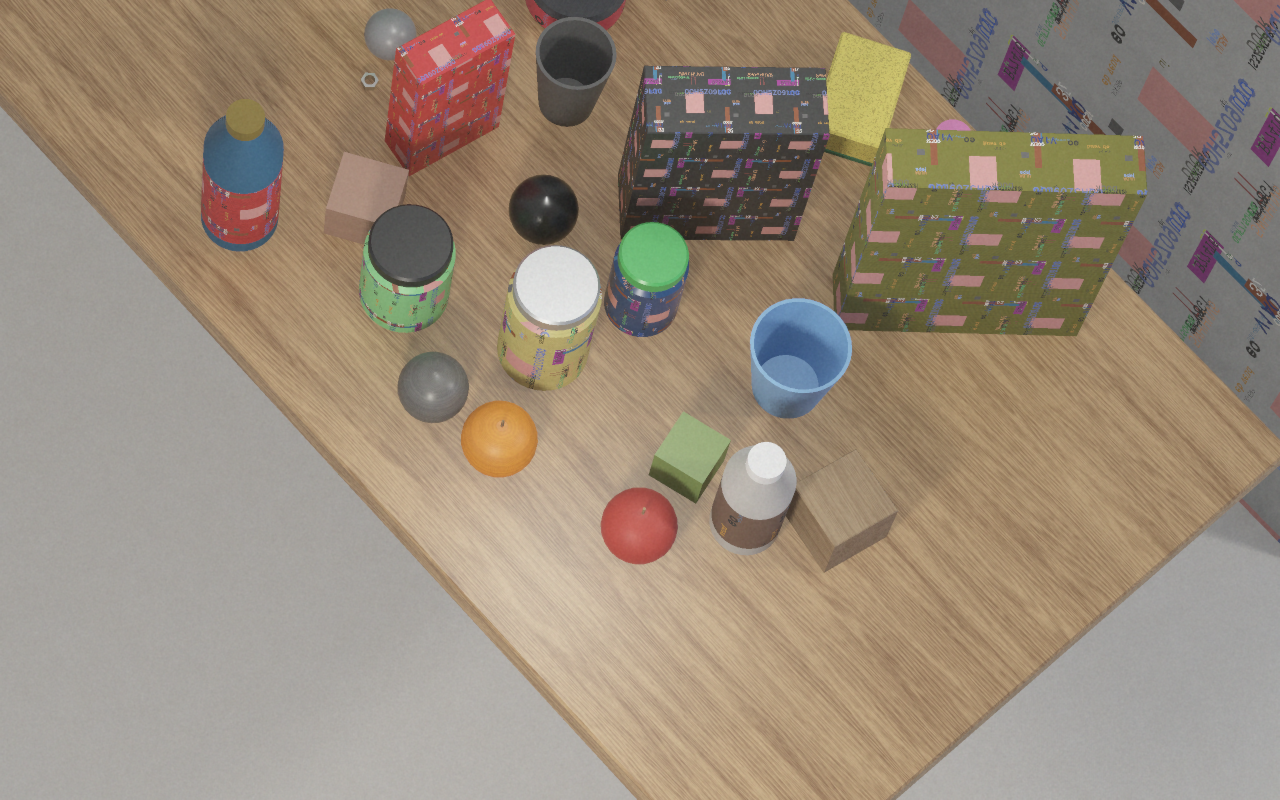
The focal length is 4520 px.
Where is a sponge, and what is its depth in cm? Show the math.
Pixel: (862, 95)
Opposite edges: (841, 157), (876, 42)
Apparent span = sqrt((876 - 841)^2 + (157 - 42)^2) = 120 px
True span ≈ 10.0 cm
Distance = focal length * true span / apparent span = 4520 * 10.0 / 120 = 376.7 cm
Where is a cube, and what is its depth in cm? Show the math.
Pixel: (689, 457)
Opposite edges: (670, 488), (708, 427)
Apparent span = sqrt((708 - 670)^2 + (488 - 427)^2) = 72 px
True span ≈ 5.8 cm
Distance = focal length * true span / apparent span = 4520 * 5.8 / 72 = 364.1 cm
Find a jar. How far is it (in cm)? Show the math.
Pixel: (549, 318)
Opposite edges: (504, 307), (594, 328)
Apparent span = sqrt((594 - 504)^2 + (328 - 307)^2) = 92 px
True span ≈ 7.2 cm
Distance = focal length * true span / apparent span = 4520 * 7.2 / 92 = 353.7 cm
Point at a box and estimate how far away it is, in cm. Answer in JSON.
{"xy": [724, 150], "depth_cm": 352.5}
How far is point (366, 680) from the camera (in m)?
4.204
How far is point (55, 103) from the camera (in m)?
3.669
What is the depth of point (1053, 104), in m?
4.143
